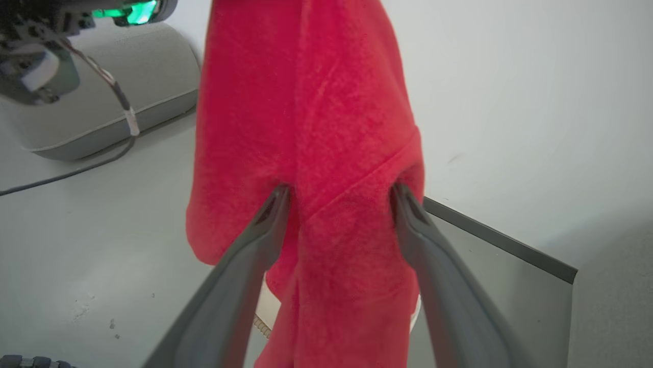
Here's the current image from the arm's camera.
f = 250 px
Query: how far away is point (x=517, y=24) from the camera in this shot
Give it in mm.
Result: Its depth is about 351 millimeters.
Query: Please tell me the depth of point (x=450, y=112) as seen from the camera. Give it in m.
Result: Approximately 0.482 meters.
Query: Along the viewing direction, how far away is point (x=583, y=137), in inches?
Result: About 14.4 inches.
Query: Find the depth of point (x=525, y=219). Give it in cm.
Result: Point (x=525, y=219) sits about 49.1 centimeters away.
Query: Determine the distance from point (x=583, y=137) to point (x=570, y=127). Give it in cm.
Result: Close to 2.4 centimeters.
